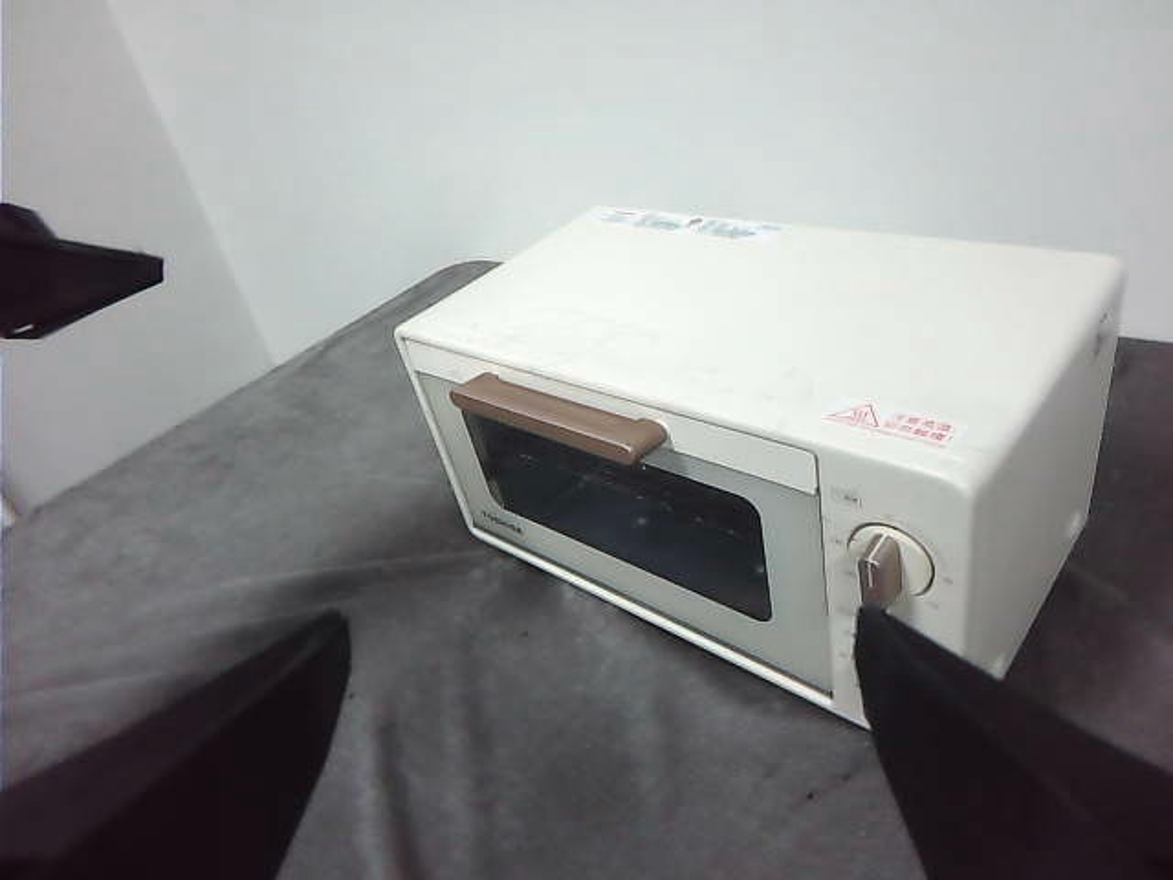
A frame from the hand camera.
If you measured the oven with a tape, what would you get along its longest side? 0.394 meters
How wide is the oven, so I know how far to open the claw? 0.267 meters
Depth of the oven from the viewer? 0.399 meters
